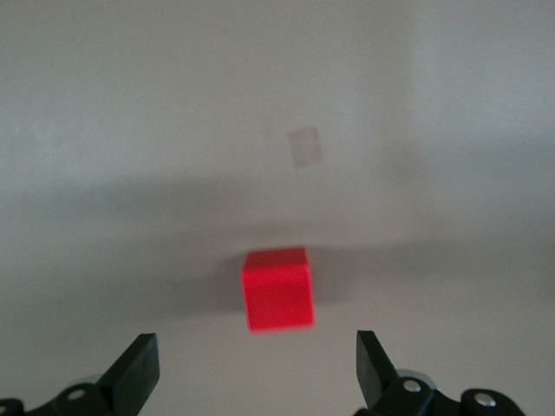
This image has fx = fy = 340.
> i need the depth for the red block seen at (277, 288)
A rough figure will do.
Approx. 9 inches.
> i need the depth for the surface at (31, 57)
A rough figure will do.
Approx. 10 inches.
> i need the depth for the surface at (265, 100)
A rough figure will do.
Approx. 10 inches.
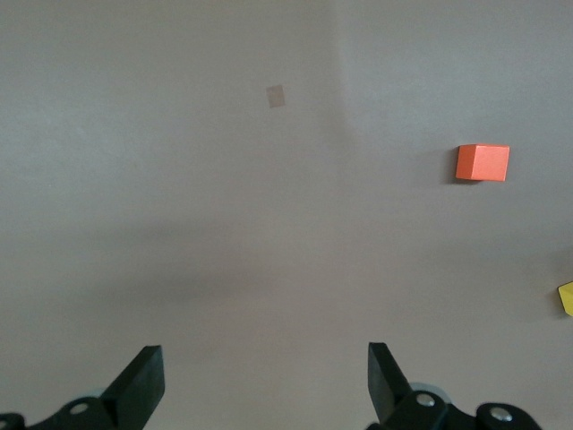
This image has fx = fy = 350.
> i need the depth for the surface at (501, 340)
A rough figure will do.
Approx. 23 inches.
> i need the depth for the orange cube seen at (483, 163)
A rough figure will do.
Approx. 19 inches.
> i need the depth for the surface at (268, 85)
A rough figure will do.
Approx. 20 inches.
